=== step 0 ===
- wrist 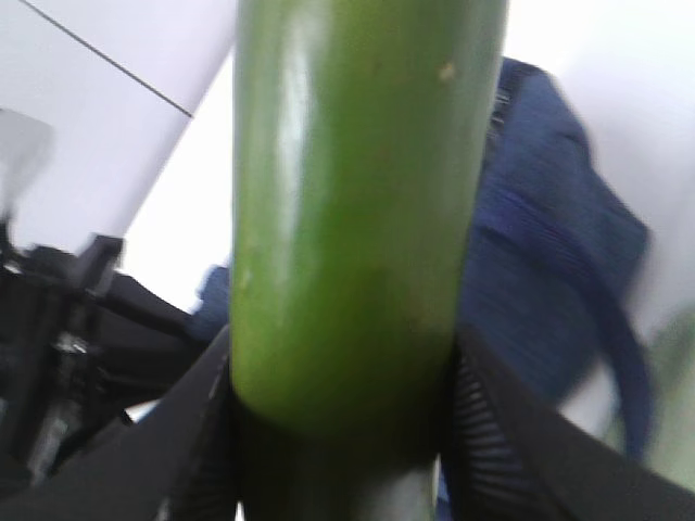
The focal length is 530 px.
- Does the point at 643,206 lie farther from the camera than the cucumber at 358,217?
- yes
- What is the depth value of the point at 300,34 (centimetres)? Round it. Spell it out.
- eight centimetres
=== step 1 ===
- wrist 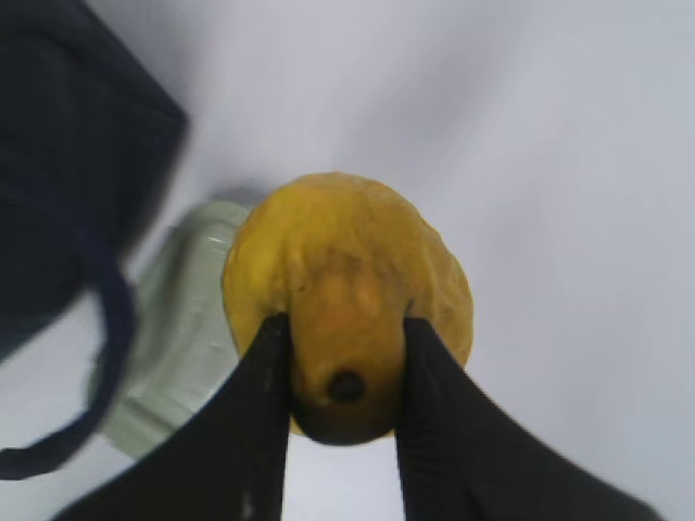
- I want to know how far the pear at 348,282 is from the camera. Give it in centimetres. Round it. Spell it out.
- eleven centimetres
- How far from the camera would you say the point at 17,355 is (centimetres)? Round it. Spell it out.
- thirty-five centimetres
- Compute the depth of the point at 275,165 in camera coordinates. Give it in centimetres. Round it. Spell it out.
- thirty-six centimetres
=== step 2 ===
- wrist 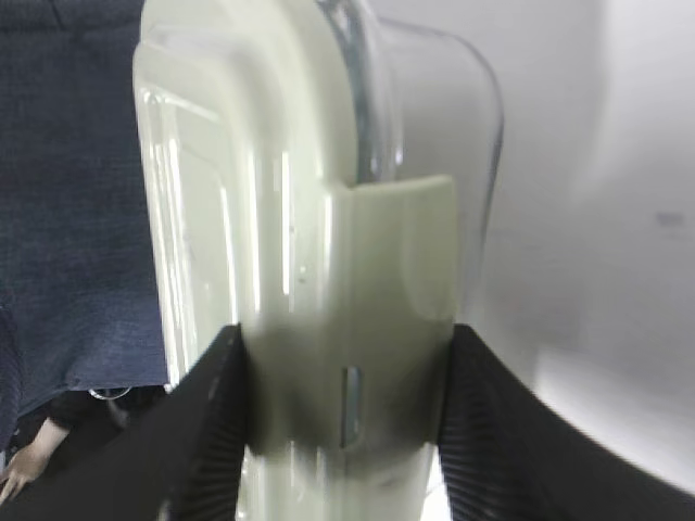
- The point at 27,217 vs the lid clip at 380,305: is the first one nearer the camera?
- no
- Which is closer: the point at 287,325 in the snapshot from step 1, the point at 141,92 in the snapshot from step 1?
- the point at 287,325 in the snapshot from step 1
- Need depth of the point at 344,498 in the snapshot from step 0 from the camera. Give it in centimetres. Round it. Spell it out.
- ten centimetres
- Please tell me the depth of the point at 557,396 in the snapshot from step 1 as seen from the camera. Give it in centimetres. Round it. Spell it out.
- thirty-five centimetres
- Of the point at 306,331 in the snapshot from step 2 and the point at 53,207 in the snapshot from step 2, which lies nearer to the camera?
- the point at 306,331 in the snapshot from step 2
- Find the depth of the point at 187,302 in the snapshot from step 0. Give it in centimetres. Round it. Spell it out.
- sixty centimetres
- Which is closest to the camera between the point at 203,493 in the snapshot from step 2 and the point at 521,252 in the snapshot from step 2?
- the point at 203,493 in the snapshot from step 2
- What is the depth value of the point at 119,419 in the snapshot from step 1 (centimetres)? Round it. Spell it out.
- thirty-five centimetres
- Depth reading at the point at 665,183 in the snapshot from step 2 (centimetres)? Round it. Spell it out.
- ten centimetres
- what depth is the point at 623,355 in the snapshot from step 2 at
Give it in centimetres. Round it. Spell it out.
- eleven centimetres
